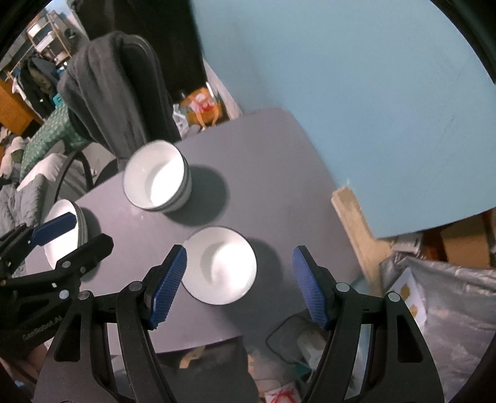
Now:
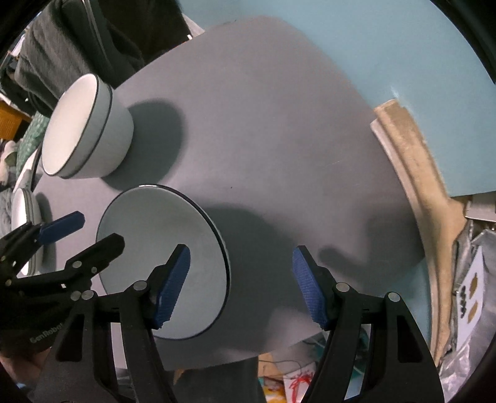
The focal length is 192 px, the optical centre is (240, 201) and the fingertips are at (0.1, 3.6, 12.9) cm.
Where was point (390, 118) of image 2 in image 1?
[339, 198]
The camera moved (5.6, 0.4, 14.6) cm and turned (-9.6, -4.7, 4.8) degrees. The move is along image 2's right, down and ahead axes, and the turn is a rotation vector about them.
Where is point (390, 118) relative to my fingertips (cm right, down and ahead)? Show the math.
In image 1: (339, 198)
Lens distortion: too large to triangulate
Depth ≈ 11.2 cm
Right of the camera ≈ 12.5 cm
Down from the camera ≈ -6.9 cm
Offset = (right, down, depth) − fingertips = (12.5, -6.9, 11.2) − (0.1, 3.6, 12.9) = (12.4, -10.5, -1.7) cm
Between the fingers? no
